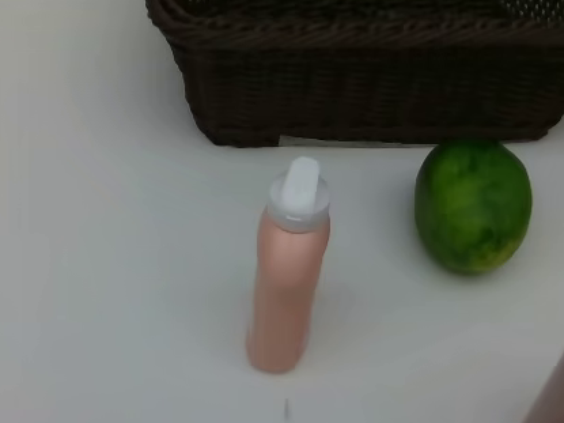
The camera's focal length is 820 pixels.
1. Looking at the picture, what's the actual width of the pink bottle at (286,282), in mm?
29mm
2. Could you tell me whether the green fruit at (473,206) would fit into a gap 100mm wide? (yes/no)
yes
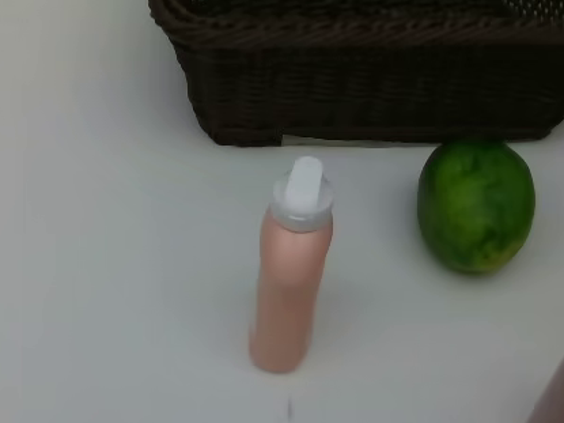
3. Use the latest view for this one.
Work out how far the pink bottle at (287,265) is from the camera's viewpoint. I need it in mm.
364mm
